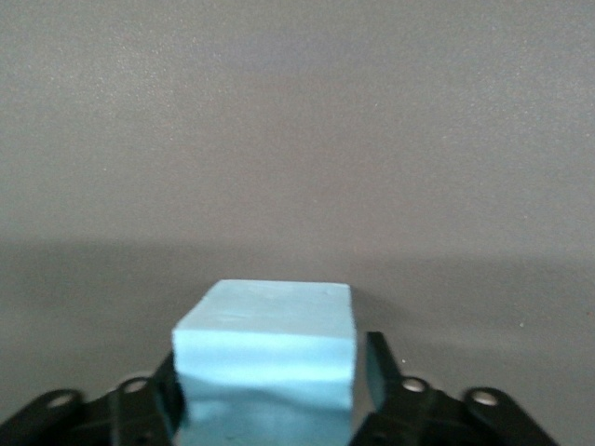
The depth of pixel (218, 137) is 169 millimeters.
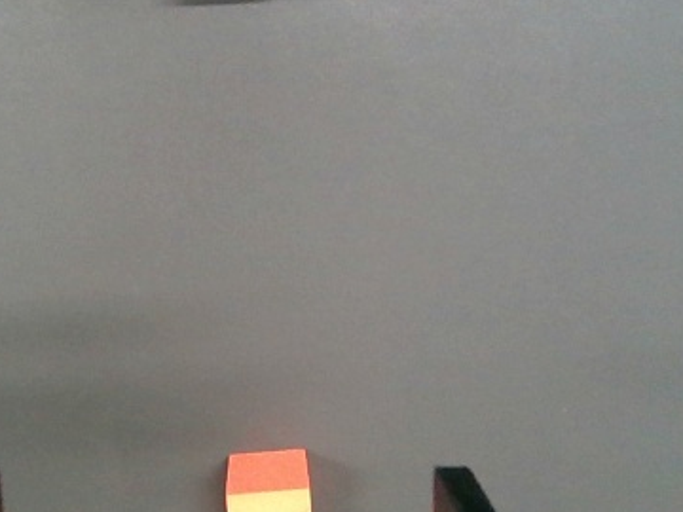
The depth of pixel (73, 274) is 537 millimeters.
